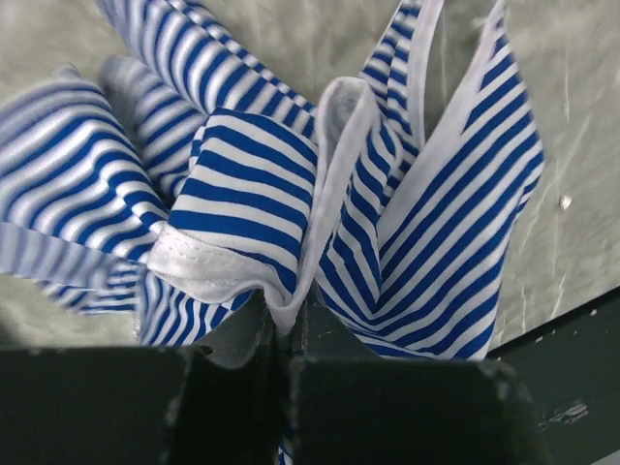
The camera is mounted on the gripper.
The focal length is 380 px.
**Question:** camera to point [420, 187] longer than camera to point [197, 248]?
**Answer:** yes

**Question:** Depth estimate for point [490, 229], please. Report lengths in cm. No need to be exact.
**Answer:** 18 centimeters

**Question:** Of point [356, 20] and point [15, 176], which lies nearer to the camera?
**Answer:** point [15, 176]

